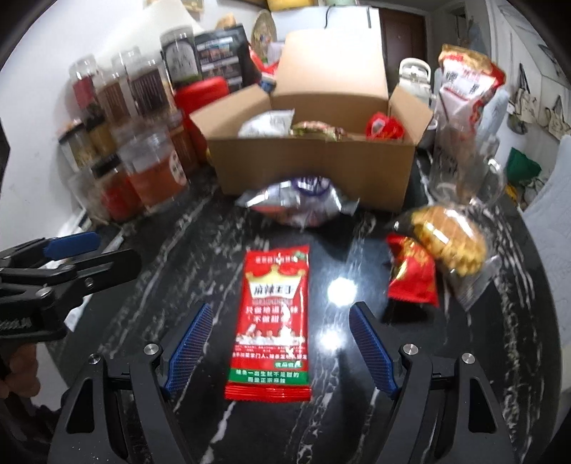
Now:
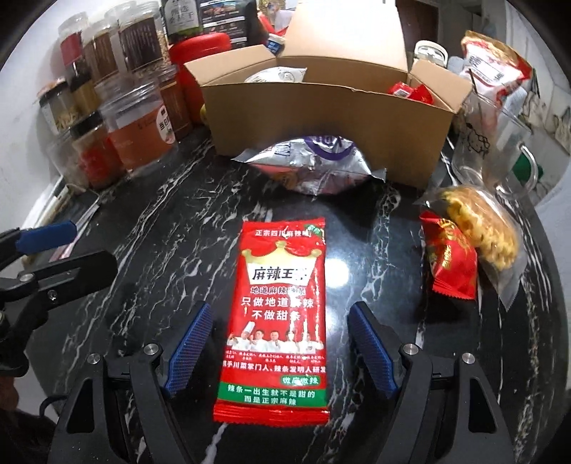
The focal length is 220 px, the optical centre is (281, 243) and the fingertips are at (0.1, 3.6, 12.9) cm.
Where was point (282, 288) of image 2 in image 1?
[275, 299]
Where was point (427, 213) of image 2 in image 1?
[392, 235]
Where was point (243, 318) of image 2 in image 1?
[247, 321]
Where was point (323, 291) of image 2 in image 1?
[306, 301]
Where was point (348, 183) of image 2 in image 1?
[326, 217]
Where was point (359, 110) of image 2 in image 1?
[335, 154]
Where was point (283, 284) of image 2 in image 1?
[276, 297]
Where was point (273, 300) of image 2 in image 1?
[269, 308]
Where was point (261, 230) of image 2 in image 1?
[259, 257]
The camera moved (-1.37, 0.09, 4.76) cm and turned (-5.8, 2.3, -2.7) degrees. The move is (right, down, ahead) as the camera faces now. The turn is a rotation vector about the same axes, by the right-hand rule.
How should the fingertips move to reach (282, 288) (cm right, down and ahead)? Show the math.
In image 1: (275, 299)
Lens distortion: small
Without the rotation = (275, 299) rotated by (5.8, -2.3, 2.7) degrees = (264, 275)
Disparity in x = 264 - 282 = -18 px
Pixels from centre = 264 - 281 = -17 px
Depth = (focal length * move right - pixels from centre * move ahead) / disparity = (220 * (-1.37) - (-17) * 4.76) / (-18) = (-301.4 - (-80.92)) / (-18) = -220.48 / (-18) = 12.2 cm
Right of the camera = (x - centre x) * depth / focal length = (282 - 281) * 12.2 / 220 = 0.1 cm
Down from the camera = (y - centre y) * depth / focal length = (288 - 243) * 12.2 / 220 = 2.5 cm
From the fingertips = (right, down, depth) - fingertips = (0.1, 2.5, 12.2) - (0.1, 3.6, 12.9) = (0.0, -1.1, -0.7) cm
Between the fingers? maybe
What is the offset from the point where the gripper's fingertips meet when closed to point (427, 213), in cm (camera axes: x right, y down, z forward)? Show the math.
In image 1: (392, 235)
Lens distortion: too large to triangulate
Estimated depth: about 13.3 cm
Right of the camera: about 10.6 cm
Down from the camera: about -2.2 cm
From the fingertips = (right, down, depth) - fingertips = (10.6, -2.2, 13.3) - (0.1, 3.6, 12.9) = (10.5, -5.8, 0.4) cm
Between the fingers? no
